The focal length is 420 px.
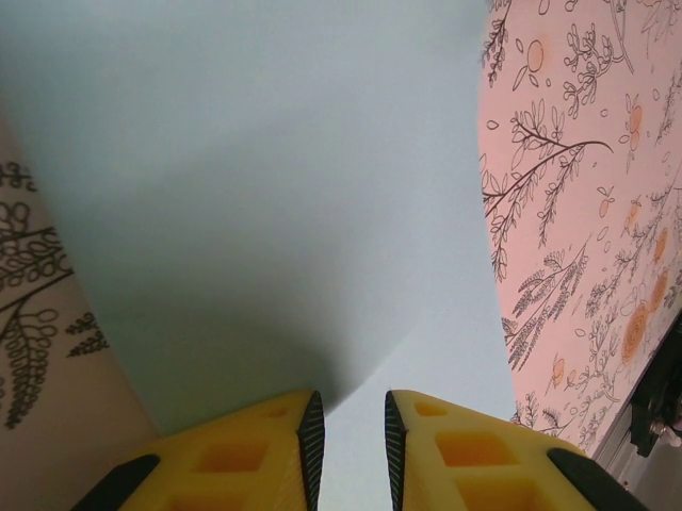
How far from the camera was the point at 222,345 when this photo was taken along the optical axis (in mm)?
76

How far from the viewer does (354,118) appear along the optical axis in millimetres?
84

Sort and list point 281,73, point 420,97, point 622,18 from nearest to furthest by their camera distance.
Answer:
point 281,73 → point 420,97 → point 622,18

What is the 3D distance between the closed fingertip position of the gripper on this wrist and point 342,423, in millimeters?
11

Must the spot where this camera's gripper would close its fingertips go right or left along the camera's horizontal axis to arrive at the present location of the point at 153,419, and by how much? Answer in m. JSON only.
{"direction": "left", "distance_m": 0.035}

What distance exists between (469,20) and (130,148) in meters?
0.085

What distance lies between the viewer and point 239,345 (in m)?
0.078

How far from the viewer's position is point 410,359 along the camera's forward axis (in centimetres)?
11.4

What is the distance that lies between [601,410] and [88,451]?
0.269m

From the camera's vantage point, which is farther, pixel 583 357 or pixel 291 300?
pixel 583 357

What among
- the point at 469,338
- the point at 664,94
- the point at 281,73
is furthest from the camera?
the point at 664,94

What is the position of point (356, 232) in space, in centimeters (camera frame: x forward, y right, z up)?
(9.1, 0.3, 0.5)

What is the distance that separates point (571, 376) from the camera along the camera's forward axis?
7.84 inches

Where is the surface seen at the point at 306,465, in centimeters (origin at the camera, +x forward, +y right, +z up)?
(6.2, -0.6, -3.1)

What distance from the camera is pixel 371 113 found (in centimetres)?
8.7

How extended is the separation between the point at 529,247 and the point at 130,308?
126mm

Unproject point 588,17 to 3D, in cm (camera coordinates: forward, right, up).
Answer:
(13.7, 8.2, 8.0)

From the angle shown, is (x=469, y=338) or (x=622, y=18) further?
(x=622, y=18)

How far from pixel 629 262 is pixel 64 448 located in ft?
0.823

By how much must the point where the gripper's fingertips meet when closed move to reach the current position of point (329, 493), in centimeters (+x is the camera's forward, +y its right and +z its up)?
(1.1, -0.6, -2.6)

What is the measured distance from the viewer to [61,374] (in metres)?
0.061

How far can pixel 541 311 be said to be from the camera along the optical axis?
0.530 feet

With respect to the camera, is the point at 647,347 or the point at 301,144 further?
the point at 647,347

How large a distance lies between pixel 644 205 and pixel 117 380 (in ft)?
0.815

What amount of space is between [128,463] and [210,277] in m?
0.031

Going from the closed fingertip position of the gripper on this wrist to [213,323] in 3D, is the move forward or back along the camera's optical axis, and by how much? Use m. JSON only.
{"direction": "back", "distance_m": 0.020}

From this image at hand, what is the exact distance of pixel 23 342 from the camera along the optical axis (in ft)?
0.187
